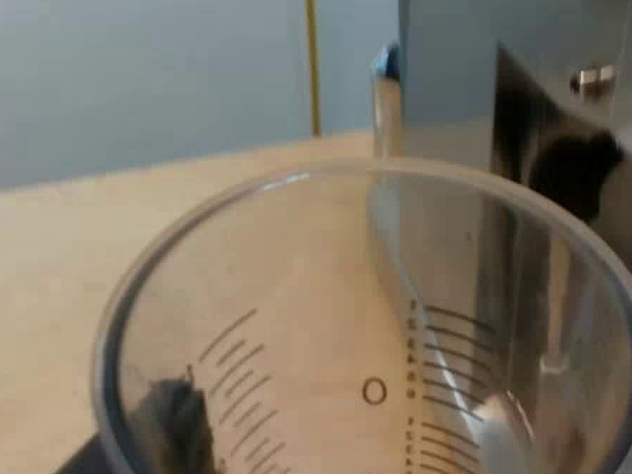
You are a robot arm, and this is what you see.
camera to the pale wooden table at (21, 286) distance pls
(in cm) 52.6 centimeters
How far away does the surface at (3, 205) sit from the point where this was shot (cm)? 59.3 centimeters
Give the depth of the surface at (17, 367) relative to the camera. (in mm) 473 millimeters
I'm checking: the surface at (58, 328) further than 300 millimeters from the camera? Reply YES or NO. YES
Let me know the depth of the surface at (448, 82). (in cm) 32.1 centimeters
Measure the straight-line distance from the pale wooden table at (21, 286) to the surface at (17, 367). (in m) 0.068 meters
